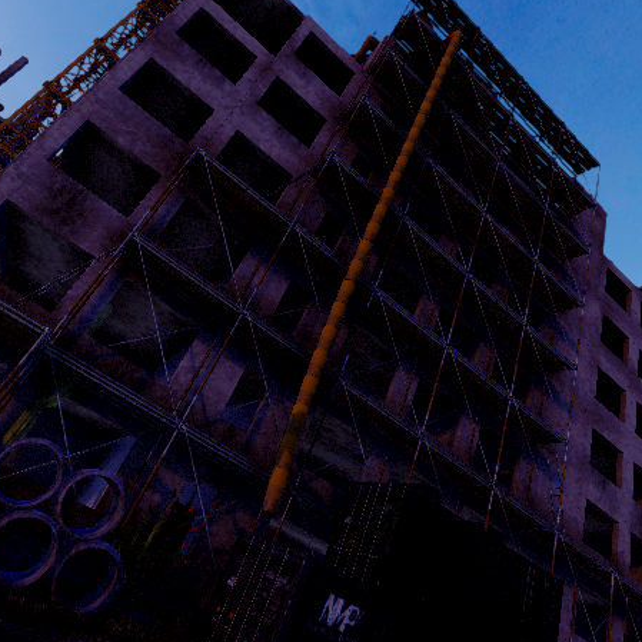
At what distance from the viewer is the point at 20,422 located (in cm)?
1143

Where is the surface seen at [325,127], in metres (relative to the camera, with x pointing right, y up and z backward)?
(0.12, 8.75, -20.95)

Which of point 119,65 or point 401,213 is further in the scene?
point 401,213

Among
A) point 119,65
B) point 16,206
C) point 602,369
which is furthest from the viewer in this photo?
point 602,369

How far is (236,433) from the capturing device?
48.5ft

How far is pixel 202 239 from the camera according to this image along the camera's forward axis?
18.9m

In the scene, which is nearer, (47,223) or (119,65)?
(47,223)

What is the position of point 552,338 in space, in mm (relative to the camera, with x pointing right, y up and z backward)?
(12435, -938, -26073)

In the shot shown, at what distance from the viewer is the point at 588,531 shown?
29.3m

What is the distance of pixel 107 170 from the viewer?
57.0 ft

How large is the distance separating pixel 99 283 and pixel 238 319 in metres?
4.32

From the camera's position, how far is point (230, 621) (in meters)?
9.42

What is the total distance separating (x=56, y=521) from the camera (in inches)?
301

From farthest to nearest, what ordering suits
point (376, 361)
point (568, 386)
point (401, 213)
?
1. point (568, 386)
2. point (376, 361)
3. point (401, 213)

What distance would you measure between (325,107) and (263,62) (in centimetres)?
335

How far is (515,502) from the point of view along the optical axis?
739 inches

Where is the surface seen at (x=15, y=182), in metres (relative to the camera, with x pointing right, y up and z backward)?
(-9.14, 4.14, -12.92)

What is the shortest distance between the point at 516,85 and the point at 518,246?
12428 millimetres

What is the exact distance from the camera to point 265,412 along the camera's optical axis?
1557cm

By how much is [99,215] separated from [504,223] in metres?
22.2

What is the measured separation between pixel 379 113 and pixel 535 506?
1921 centimetres

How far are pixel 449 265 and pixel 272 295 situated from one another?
8680mm

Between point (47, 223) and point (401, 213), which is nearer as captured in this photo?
point (47, 223)
